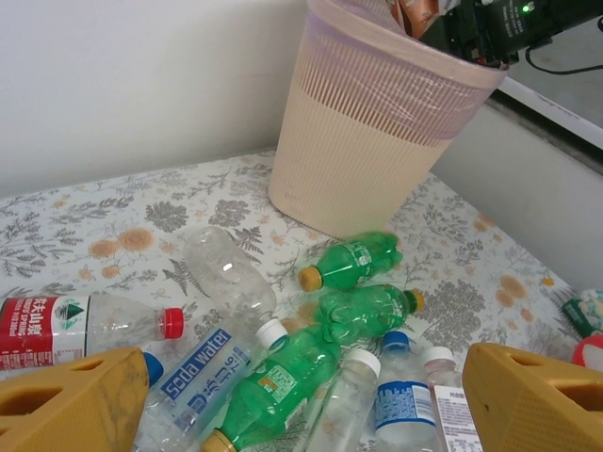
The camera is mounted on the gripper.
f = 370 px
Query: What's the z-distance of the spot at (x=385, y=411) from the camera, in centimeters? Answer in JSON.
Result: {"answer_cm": 36.8}
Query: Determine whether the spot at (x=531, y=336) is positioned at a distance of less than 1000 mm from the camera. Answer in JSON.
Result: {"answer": true}
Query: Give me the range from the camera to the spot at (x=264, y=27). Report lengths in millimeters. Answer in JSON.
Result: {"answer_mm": 593}
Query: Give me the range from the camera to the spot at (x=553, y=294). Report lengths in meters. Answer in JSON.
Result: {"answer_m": 0.627}
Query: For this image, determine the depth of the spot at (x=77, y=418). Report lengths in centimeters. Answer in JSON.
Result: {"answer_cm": 6.8}
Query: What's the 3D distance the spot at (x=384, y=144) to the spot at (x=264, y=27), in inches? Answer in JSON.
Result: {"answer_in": 12.3}
